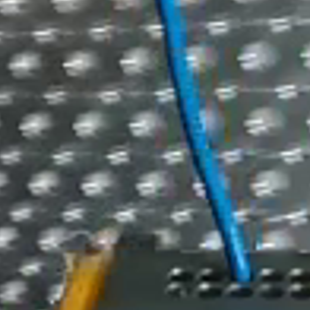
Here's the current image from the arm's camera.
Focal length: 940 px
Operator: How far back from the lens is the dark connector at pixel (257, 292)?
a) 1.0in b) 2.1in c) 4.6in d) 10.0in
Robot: c) 4.6in
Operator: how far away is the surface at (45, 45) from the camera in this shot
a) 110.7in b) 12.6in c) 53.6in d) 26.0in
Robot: b) 12.6in
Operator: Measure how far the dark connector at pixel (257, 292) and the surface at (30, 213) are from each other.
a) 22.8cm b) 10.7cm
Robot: a) 22.8cm
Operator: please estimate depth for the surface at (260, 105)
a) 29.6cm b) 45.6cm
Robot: a) 29.6cm
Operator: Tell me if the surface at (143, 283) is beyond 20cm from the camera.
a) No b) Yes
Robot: a) No
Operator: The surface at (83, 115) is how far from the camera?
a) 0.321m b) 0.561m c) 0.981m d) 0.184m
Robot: a) 0.321m
